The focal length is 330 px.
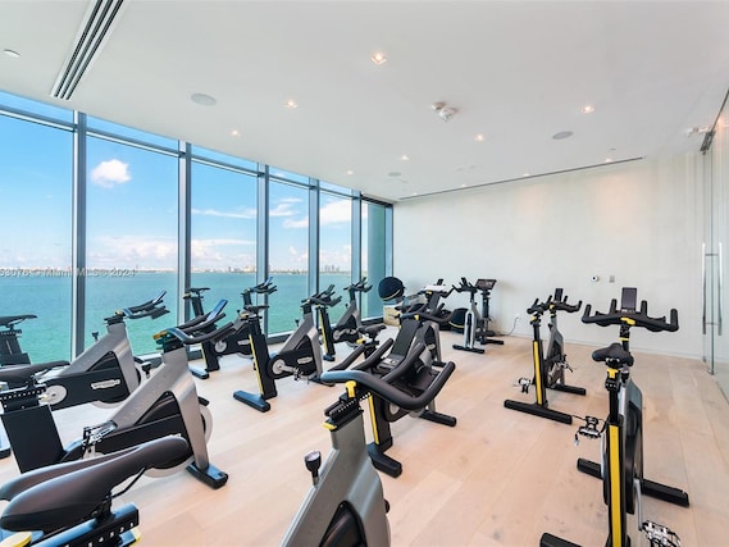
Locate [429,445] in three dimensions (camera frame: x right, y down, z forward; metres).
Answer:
(0.54, 1.38, 2.61)

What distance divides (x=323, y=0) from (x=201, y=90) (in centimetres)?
181

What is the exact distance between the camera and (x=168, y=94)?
350 centimetres

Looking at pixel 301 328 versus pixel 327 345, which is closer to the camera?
pixel 301 328

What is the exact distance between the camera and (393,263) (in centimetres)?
891

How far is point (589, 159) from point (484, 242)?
2.55 m

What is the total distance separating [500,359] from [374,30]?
460 centimetres

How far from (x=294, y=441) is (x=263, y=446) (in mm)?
238

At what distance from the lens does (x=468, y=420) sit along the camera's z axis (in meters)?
3.01

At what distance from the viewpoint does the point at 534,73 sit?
2.97m

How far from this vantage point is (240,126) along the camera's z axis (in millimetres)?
4242

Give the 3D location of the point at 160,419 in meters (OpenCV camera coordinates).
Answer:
(-1.29, 0.94, 2.17)

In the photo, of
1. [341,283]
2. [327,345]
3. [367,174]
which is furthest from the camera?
[341,283]

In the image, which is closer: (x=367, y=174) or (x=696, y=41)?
(x=696, y=41)

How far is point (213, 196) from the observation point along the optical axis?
564 cm

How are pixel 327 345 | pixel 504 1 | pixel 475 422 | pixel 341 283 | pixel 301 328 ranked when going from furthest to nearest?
pixel 341 283 → pixel 327 345 → pixel 301 328 → pixel 475 422 → pixel 504 1

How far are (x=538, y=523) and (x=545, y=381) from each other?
162 cm

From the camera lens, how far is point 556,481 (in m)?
2.14

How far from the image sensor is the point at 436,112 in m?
3.76

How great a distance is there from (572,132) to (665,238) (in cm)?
275

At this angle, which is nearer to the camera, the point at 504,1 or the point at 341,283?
the point at 504,1

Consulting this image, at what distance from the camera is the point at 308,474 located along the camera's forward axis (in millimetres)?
2291

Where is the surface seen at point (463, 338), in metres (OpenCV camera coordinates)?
(2.04, 1.33, 6.57)
